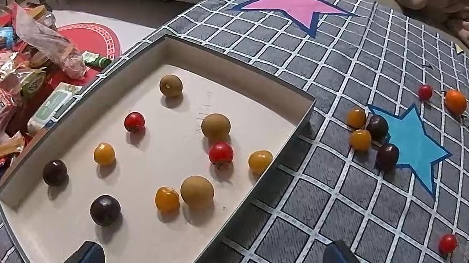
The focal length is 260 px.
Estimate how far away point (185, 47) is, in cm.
29.7
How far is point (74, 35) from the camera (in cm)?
75.3
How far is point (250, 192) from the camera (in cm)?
19.4
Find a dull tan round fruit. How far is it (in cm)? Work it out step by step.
Location: (197, 191)
Edge pixels: (185, 178), (208, 205)
Apparent size = sqrt((208 - 185)^2 + (205 - 178)^2) = 35 px
Real size: about 2.8 cm
Depth = focal length * real size / apparent size = 260 * 2.8 / 35 = 20.8 cm
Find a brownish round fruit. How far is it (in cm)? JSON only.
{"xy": [171, 84], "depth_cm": 27.2}
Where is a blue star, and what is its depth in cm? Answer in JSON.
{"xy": [418, 150], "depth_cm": 23.5}
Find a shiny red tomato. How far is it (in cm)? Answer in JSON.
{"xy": [220, 153], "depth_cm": 22.7}
